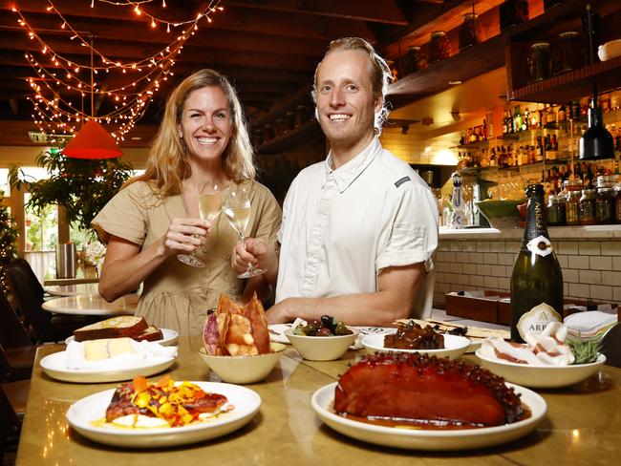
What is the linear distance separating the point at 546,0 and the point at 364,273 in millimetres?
3047

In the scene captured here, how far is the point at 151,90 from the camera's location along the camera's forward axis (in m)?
8.34

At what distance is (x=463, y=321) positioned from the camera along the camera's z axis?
12.2 feet

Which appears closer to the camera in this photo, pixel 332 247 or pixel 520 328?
pixel 520 328

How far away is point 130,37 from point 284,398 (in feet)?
19.0

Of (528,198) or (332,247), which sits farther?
(332,247)

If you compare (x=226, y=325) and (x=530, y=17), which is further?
(x=530, y=17)

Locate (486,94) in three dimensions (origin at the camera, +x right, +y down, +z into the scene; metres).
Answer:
(1.68, -1.32, 5.78)

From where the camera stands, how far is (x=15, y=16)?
5.62 m

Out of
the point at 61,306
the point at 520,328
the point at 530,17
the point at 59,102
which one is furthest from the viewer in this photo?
the point at 59,102

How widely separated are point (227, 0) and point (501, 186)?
2.78m

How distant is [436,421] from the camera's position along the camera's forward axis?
2.35 feet

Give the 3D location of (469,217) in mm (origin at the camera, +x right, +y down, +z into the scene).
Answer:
(1206, -120, 4605)

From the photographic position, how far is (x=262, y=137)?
10.2 meters

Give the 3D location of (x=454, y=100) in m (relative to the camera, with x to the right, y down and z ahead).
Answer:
(1.41, -1.30, 5.95)

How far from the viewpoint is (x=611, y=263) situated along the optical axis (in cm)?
332

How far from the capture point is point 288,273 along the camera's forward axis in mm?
2059

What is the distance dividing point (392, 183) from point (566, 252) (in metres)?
2.16

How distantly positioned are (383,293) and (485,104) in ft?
16.6

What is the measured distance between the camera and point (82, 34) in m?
5.94

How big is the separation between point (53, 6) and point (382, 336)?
4837 millimetres

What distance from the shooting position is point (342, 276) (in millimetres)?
1899

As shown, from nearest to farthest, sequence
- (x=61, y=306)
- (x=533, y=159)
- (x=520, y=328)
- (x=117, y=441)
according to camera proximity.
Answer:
(x=117, y=441), (x=520, y=328), (x=61, y=306), (x=533, y=159)
